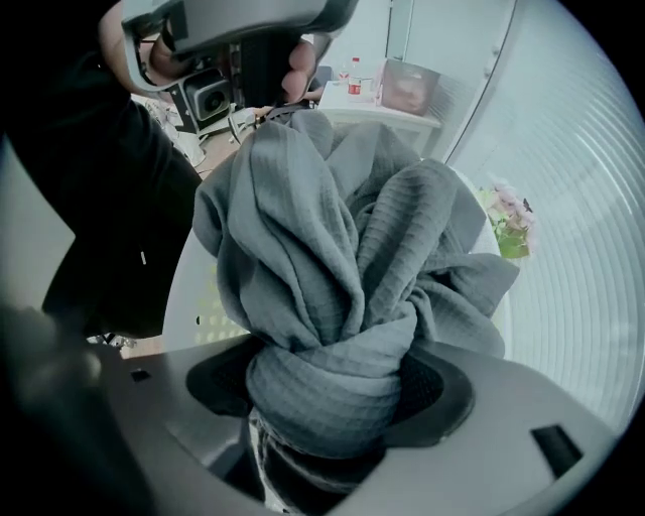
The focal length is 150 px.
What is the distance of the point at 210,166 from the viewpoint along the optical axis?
1489 millimetres

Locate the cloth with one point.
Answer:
(343, 263)

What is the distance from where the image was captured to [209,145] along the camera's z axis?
5.252 ft

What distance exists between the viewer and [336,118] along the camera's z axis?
22.69 inches
